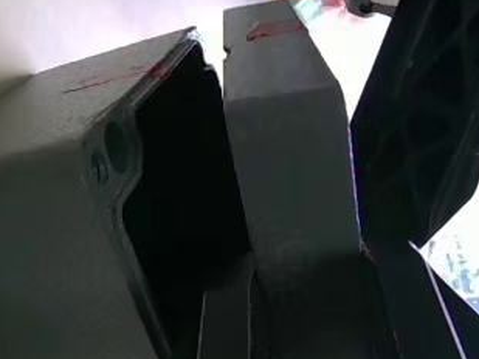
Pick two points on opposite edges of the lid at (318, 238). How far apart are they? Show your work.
Real size ≈ 1.4 cm
Opposite edges: (253, 250), (358, 232)
Size in the image = √((358 − 253)² + (250 − 232)²) = 107 px
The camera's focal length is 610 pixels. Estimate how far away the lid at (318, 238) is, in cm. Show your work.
Depth = focal length × real size / size in the image = 610 × 1.4 / 107 = 8.0 cm
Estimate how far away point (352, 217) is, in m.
0.081
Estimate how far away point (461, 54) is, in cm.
12.1
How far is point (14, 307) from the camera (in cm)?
9.0
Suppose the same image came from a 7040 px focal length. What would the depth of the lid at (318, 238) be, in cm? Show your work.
Depth = focal length × real size / size in the image = 7040 × 1.4 / 107 = 92.1 cm
